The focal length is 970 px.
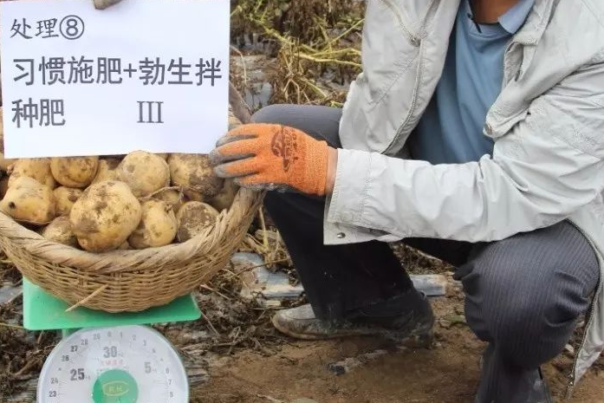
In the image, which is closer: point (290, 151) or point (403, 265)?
point (290, 151)

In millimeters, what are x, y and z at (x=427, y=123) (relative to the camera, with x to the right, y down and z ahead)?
(288, -179, 2239)

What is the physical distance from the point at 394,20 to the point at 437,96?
203 millimetres

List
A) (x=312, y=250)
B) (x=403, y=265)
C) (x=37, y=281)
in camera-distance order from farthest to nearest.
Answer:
1. (x=403, y=265)
2. (x=312, y=250)
3. (x=37, y=281)

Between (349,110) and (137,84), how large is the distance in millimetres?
609

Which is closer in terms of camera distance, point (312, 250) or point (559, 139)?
point (559, 139)

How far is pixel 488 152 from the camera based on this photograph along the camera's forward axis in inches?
83.9

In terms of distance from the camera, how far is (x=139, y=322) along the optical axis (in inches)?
76.3

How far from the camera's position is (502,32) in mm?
2032

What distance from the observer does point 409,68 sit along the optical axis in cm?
209

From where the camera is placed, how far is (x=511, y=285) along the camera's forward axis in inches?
77.5

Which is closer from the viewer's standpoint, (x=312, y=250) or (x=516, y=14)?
(x=516, y=14)

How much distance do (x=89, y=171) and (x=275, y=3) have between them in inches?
76.5

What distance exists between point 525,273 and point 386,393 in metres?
0.64

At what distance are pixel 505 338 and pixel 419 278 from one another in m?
0.83

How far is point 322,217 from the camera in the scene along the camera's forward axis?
7.54 ft

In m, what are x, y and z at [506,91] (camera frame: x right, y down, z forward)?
(0.41, -0.22, 1.96)

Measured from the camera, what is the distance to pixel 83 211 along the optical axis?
1731mm

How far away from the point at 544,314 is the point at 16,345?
1261 mm

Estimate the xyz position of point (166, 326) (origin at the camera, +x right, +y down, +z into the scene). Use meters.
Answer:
(-0.36, 0.33, 2.58)

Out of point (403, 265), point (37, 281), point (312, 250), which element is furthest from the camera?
point (403, 265)

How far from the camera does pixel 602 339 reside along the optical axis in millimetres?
2215

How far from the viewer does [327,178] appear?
188 centimetres
